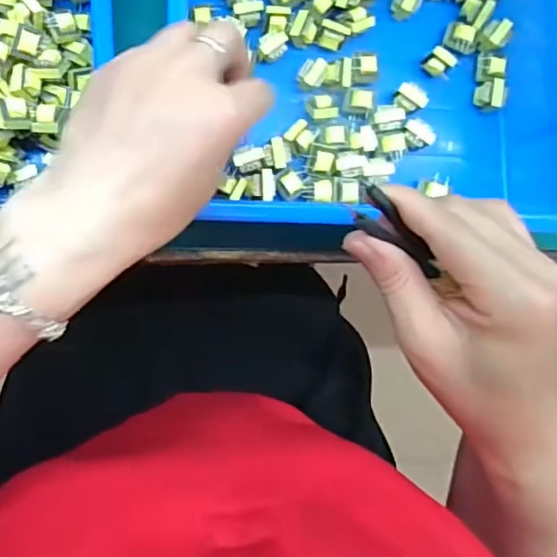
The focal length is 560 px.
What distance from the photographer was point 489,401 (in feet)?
0.880

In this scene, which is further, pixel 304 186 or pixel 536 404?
pixel 304 186

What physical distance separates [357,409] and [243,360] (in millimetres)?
102

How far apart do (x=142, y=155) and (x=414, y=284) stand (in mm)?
138

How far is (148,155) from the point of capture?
218mm

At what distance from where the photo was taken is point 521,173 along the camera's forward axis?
0.386m

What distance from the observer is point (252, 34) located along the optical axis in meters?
0.353

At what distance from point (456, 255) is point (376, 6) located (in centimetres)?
21.2

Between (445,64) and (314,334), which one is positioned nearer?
(445,64)

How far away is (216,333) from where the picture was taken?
0.532 m

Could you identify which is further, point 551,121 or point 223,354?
point 223,354

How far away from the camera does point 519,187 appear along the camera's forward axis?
389 millimetres

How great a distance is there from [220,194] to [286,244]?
5.9 centimetres

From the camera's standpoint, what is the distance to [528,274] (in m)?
0.250

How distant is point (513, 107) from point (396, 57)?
0.267ft

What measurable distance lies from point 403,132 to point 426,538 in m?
0.228

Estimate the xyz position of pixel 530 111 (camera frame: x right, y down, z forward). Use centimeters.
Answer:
(15.7, -10.9, 37.3)

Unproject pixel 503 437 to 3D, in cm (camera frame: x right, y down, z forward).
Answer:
(9.3, 6.4, 27.9)

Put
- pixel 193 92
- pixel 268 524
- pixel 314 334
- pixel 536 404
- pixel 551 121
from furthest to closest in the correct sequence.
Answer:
pixel 314 334
pixel 551 121
pixel 536 404
pixel 268 524
pixel 193 92

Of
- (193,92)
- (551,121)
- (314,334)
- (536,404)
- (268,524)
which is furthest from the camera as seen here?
(314,334)

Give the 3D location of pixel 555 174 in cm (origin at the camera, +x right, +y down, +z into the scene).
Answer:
(16.2, -6.6, 36.1)

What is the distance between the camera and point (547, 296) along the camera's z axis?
0.246 m

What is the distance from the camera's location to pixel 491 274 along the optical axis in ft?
0.810
